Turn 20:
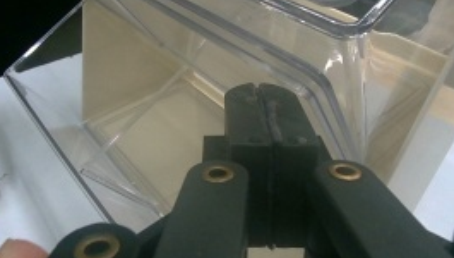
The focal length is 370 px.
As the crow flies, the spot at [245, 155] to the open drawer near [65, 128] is 12 inches.
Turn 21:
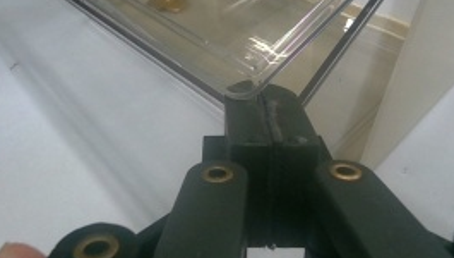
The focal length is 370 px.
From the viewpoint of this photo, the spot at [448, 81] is 8 inches away.
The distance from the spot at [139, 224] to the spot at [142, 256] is 5 inches.
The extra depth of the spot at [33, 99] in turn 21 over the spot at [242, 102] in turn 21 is 6 inches.
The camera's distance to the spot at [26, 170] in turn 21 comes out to 8 inches.
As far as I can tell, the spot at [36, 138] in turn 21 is 9 inches from the camera.
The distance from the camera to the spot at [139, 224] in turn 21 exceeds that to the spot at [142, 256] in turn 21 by 5 inches.
